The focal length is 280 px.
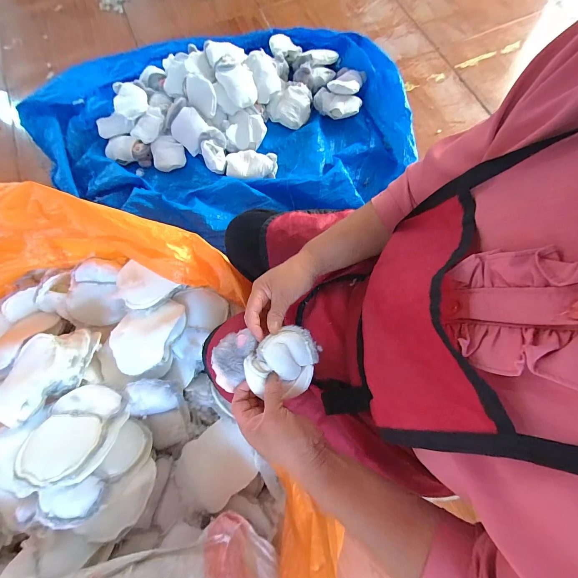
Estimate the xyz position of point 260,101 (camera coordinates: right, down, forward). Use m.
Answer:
(-0.109, -0.705, 1.041)

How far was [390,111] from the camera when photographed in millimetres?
1011

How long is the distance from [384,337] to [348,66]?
123.9 cm

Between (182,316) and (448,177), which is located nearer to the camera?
(448,177)

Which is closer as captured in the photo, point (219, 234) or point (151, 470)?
point (151, 470)

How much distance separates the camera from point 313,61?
107.6 centimetres

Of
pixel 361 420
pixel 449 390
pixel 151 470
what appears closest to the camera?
pixel 449 390

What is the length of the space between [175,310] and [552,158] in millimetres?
626

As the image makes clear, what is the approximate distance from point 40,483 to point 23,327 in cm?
49.4

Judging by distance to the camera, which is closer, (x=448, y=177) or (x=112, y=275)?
(x=448, y=177)

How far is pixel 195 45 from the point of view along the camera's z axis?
110.0 cm

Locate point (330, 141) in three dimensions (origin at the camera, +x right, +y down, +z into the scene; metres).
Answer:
(0.156, -0.555, 1.046)

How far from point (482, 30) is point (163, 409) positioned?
187.9 cm

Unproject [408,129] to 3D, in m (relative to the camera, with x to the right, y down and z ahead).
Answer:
(0.417, -0.557, 0.967)

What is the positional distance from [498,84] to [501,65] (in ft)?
0.347

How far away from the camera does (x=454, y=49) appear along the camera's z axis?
1.197 metres

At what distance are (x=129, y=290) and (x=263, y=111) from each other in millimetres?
853

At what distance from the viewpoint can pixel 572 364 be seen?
5.42 inches

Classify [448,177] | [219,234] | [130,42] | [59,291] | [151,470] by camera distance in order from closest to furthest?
[448,177], [151,470], [59,291], [219,234], [130,42]

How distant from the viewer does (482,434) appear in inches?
7.18

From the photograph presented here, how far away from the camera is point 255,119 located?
1.001 metres

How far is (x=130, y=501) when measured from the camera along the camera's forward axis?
48.7 cm

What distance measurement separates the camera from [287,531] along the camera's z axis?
1.656ft
